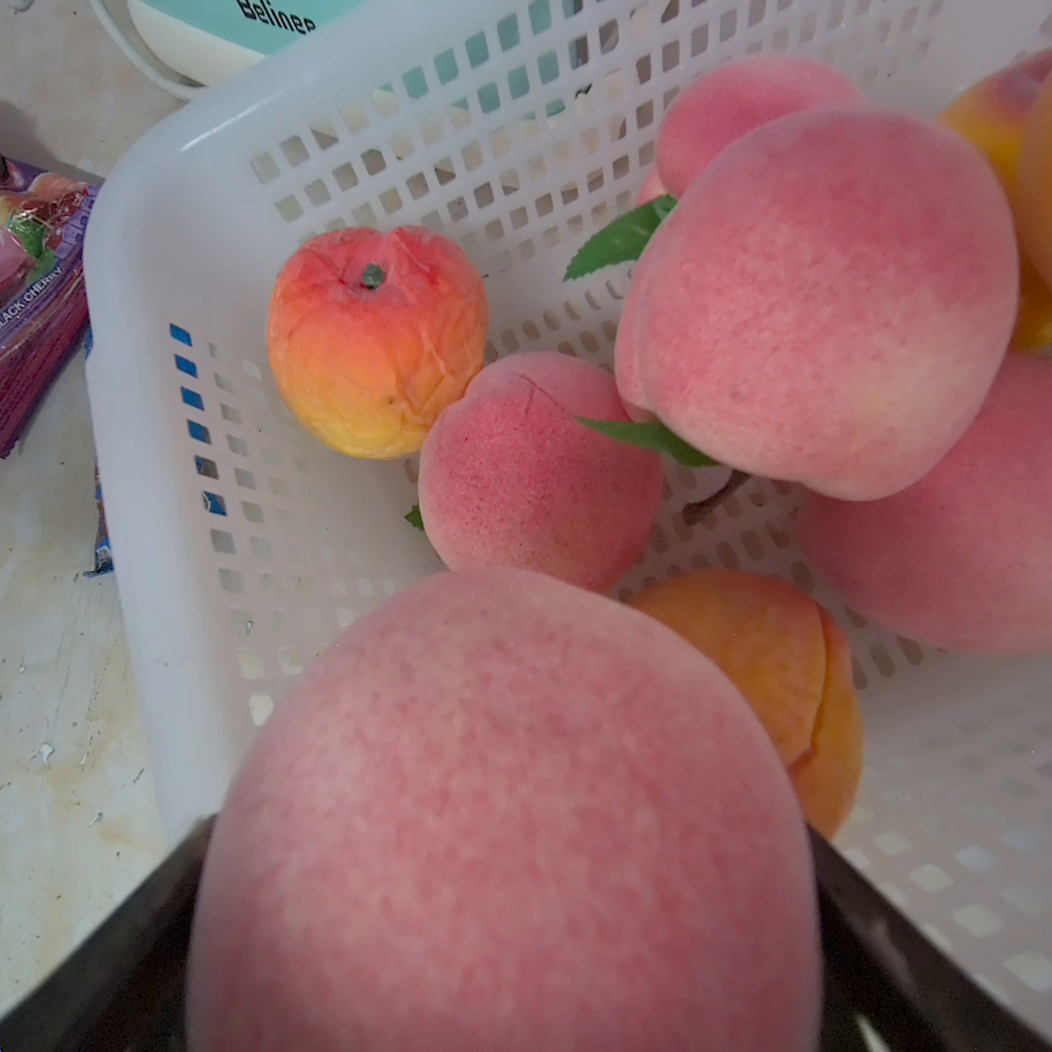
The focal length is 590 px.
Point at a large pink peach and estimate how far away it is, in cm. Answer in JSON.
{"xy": [380, 907], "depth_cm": 5.6}
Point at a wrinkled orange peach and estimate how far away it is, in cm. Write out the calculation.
Pixel: (380, 301)
Edges: (267, 342), (485, 342)
Apparent span = 485 - 267 = 218 px
True span: about 6.7 cm
Distance from the camera = focal length * true span / apparent span = 590 * 6.7 / 218 = 18.1 cm
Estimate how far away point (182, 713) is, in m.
0.128
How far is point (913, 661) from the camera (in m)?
0.195
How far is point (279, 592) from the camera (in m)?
0.163
